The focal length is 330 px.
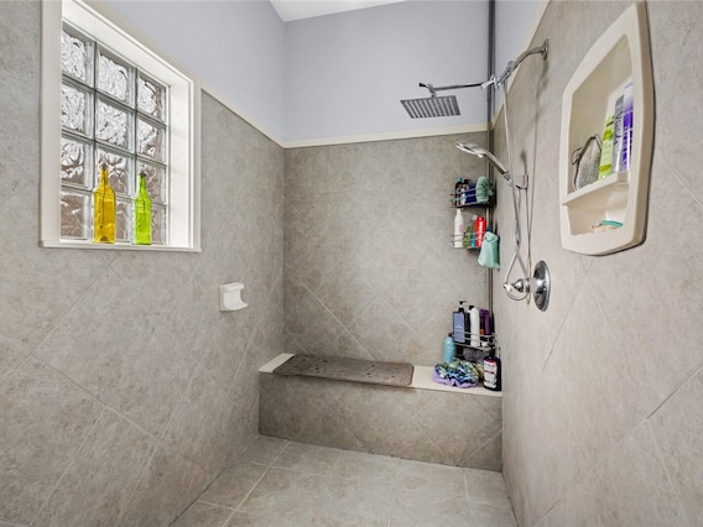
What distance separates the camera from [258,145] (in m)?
2.11

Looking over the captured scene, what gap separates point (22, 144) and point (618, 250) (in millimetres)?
1497

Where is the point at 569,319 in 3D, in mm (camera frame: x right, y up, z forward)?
(600, -155, 927)

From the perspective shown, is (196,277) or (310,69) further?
(310,69)

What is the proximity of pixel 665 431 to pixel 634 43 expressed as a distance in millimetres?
671

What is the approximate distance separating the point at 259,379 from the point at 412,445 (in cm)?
102

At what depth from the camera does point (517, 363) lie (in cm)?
147

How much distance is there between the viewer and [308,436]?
207 cm

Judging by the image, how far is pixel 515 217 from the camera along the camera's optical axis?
1.37 m

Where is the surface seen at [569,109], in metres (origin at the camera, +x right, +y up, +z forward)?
(0.57, 0.40, 0.88)

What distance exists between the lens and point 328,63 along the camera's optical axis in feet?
7.99

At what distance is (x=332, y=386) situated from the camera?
2035 mm

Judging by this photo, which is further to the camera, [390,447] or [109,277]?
[390,447]

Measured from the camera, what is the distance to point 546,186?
3.66 feet

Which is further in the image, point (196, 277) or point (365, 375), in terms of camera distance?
point (365, 375)

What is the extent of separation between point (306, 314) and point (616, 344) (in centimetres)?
198

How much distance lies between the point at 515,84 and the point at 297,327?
197 cm

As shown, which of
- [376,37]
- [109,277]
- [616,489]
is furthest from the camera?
[376,37]

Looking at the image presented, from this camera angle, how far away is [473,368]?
79.3 inches

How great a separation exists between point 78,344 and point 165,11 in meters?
1.35

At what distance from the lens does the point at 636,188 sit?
588 millimetres

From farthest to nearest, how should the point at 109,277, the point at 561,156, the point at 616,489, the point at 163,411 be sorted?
the point at 163,411 → the point at 109,277 → the point at 561,156 → the point at 616,489

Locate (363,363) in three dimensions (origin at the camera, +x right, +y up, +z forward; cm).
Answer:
(8, -69, 229)
